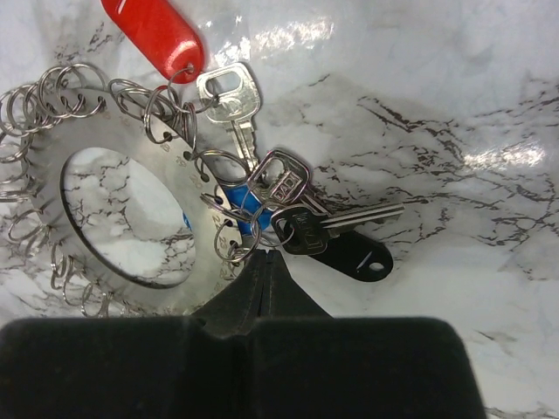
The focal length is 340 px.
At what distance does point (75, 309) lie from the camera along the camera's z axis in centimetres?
25.2

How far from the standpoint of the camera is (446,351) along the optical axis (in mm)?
32

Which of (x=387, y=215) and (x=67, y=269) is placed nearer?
(x=387, y=215)

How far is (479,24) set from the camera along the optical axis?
0.318 ft

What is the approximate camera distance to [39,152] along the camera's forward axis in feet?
0.59

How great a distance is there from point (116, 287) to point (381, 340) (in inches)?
8.60

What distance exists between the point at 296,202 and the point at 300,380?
11.3cm

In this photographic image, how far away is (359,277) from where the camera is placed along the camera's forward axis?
0.480ft

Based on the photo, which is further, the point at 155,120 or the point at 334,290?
the point at 334,290

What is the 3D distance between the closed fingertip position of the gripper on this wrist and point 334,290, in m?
0.04

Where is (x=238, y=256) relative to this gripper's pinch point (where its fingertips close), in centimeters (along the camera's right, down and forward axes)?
(-1.5, 0.2, 1.8)

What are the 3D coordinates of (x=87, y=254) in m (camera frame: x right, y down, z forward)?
(-0.120, 0.027, 0.211)

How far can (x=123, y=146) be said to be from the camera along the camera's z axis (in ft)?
0.52

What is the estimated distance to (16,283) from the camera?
0.26 meters

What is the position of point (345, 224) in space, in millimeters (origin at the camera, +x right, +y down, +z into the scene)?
(25, 5, 138)

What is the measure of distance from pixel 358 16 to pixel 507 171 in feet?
0.23

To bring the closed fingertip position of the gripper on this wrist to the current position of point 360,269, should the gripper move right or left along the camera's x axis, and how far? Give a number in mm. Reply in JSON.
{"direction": "right", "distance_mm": 39}

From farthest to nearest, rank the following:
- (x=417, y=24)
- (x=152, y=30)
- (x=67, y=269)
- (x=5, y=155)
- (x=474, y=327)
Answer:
(x=67, y=269), (x=5, y=155), (x=474, y=327), (x=152, y=30), (x=417, y=24)

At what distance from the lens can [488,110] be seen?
0.11m

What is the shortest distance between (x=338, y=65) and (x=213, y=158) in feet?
0.21

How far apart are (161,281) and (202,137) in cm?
9.9

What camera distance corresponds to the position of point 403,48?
106mm

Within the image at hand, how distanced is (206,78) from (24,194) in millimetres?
152

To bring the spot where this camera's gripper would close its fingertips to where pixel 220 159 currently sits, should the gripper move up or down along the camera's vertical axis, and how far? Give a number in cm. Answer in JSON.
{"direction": "up", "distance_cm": 4.2}

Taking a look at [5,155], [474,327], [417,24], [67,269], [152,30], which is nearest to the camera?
[417,24]

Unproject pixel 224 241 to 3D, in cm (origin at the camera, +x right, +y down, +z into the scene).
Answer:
(-2.7, 1.4, 16.4)
